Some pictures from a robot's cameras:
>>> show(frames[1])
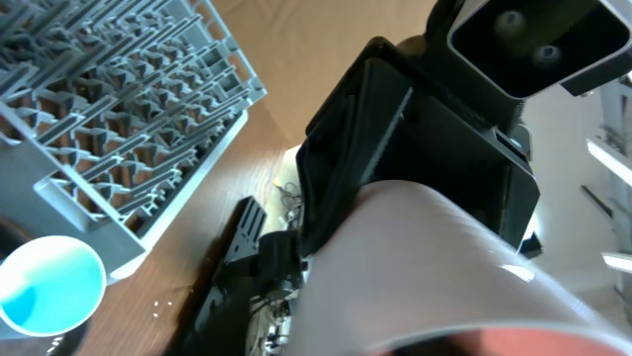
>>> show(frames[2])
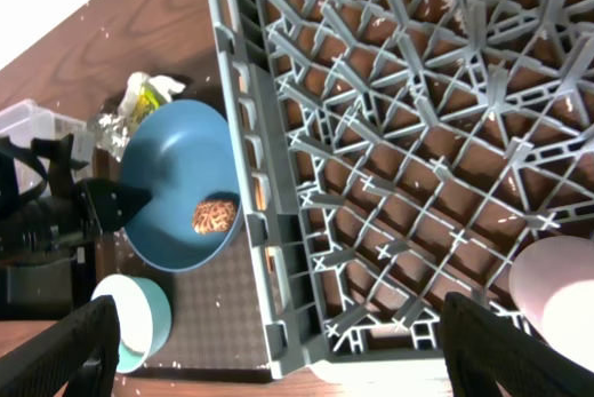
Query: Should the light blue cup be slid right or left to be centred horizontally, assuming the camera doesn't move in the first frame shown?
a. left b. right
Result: b
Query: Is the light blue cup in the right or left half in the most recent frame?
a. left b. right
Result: a
